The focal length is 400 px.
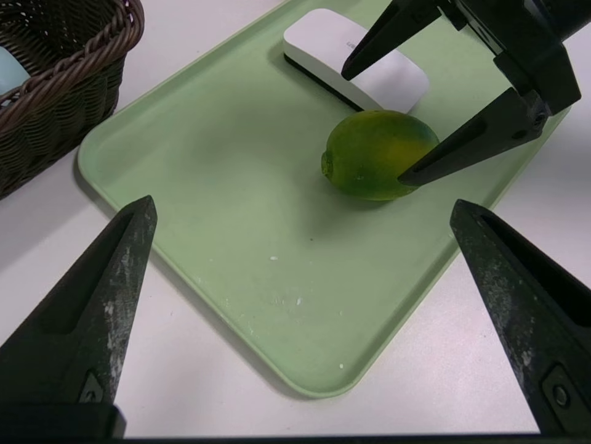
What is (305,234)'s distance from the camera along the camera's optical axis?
0.981 ft

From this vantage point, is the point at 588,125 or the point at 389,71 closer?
the point at 389,71

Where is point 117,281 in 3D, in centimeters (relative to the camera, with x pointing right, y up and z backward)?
(-4.0, -1.4, -8.8)

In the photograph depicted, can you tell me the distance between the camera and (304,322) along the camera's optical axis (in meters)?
0.272

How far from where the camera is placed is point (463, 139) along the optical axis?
0.667 ft

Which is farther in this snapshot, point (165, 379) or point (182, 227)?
point (182, 227)

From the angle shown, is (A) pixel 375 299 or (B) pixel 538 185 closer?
(A) pixel 375 299

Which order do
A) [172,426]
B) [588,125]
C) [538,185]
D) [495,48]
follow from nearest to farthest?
1. [495,48]
2. [172,426]
3. [538,185]
4. [588,125]

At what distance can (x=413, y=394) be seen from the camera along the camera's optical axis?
0.264 meters

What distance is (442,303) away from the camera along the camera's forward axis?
0.293m

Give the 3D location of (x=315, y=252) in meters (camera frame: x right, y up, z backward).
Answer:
(0.014, -0.023, -0.294)

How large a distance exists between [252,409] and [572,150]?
13.79 inches

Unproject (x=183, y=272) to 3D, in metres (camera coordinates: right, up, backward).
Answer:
(-0.079, -0.036, -0.276)

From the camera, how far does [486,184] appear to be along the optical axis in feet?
1.112

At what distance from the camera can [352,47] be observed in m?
0.343

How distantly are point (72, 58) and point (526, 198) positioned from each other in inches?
13.78

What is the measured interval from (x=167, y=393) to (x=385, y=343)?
5.71 inches

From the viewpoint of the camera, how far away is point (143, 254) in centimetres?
10.8

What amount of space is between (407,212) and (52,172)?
28.0 centimetres

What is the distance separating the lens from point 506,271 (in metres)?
0.095

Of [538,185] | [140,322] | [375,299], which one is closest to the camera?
[140,322]

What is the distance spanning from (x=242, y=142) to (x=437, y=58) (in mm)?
216

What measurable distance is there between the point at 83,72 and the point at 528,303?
0.244 metres
